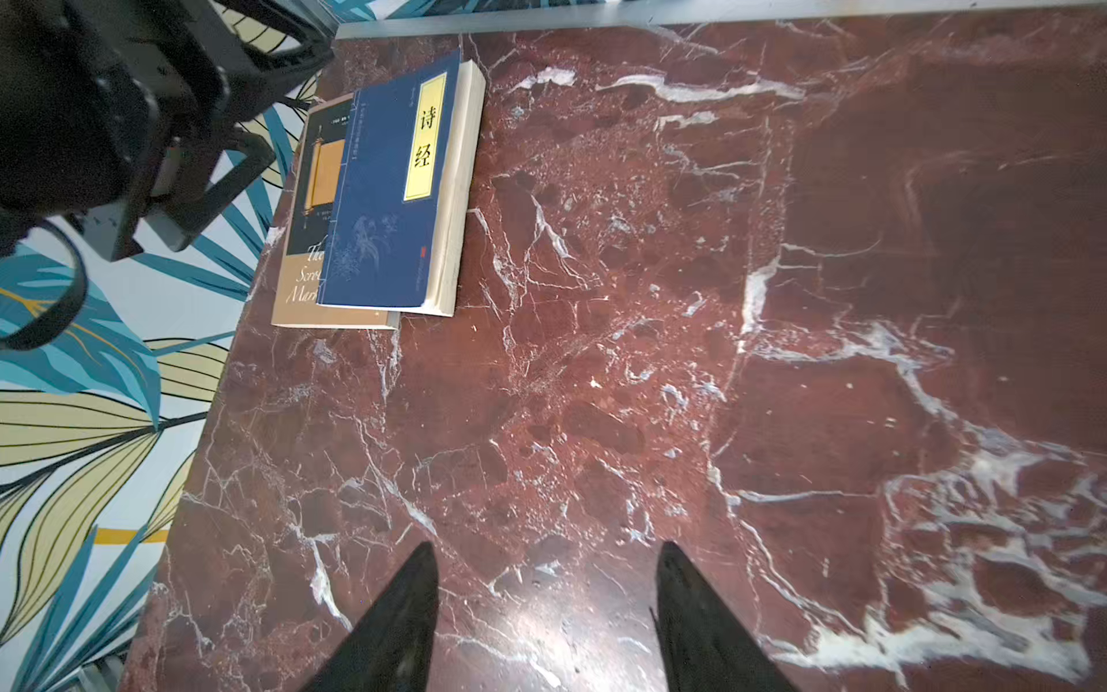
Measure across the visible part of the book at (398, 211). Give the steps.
Actual span ≈ 18.4 cm
Edge pixels: (385, 309), (418, 70)
Span in pixels = sqrt((418 - 385)^2 + (309 - 70)^2) = 241 px
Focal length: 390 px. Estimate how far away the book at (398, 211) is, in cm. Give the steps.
Distance from the camera = focal length * actual span / span in pixels = 390 * 18.4 / 241 = 29.8 cm
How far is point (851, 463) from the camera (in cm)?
19.3
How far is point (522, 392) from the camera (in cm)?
27.0
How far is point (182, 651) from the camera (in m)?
0.373
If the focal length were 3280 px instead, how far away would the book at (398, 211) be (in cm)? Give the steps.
Distance from the camera = focal length * actual span / span in pixels = 3280 * 18.4 / 241 = 250.4 cm
